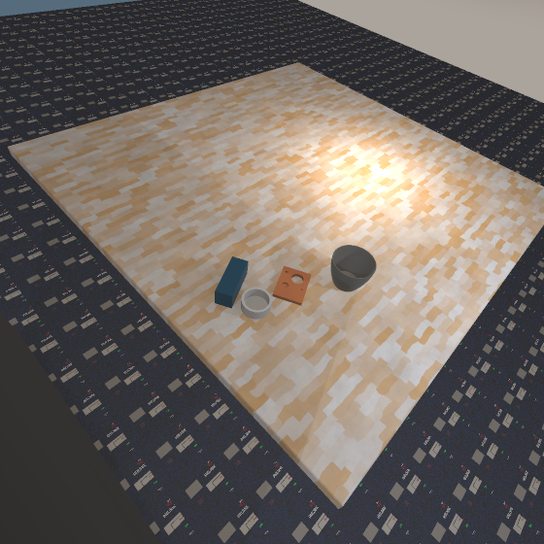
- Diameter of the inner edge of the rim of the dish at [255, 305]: 5 cm
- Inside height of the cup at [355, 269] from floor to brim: 7 cm
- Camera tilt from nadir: 40°
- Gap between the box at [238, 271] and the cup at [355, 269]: 18 cm
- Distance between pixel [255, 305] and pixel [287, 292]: 8 cm
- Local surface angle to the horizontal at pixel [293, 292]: 0°
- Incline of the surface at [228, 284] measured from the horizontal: 0°
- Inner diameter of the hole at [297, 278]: 3 cm
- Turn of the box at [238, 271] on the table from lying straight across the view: 74°
